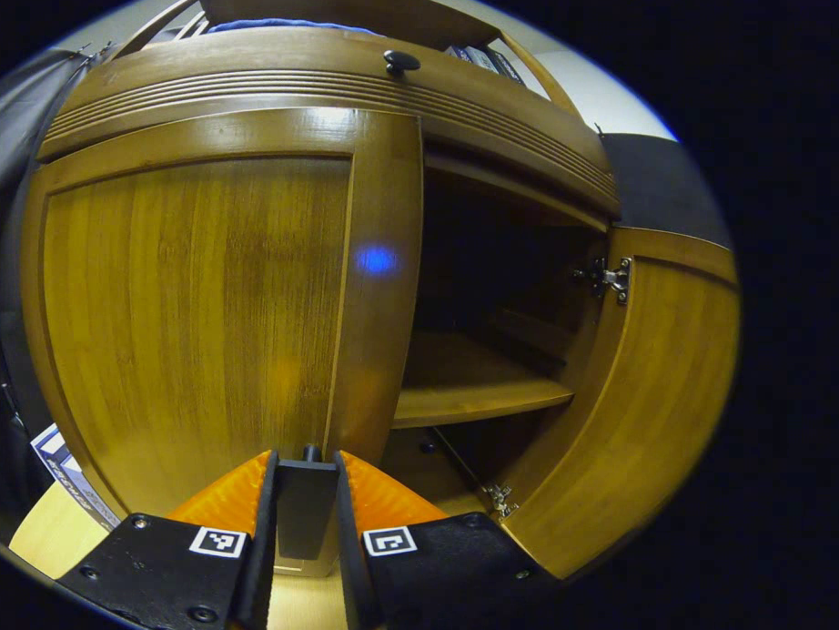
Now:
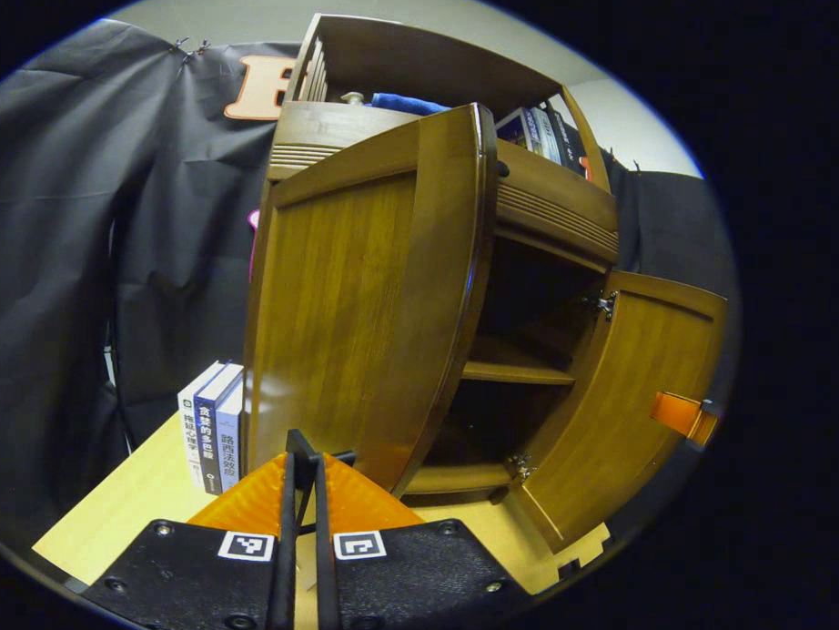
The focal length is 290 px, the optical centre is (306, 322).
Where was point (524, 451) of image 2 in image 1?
[502, 482]
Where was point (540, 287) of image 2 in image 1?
[508, 260]
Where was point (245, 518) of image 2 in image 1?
on the gripper
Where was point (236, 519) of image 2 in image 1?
on the gripper
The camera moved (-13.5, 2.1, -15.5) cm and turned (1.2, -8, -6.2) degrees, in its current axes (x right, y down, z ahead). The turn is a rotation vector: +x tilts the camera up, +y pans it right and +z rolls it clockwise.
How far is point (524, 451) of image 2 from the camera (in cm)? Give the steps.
Same point in image 1: (502, 482)
Lens distortion: too large to triangulate
Depth by eye: about 40.8 cm
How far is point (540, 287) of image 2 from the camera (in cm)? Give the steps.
Same point in image 1: (508, 260)
Lens distortion: too large to triangulate
Depth by eye: about 46.3 cm
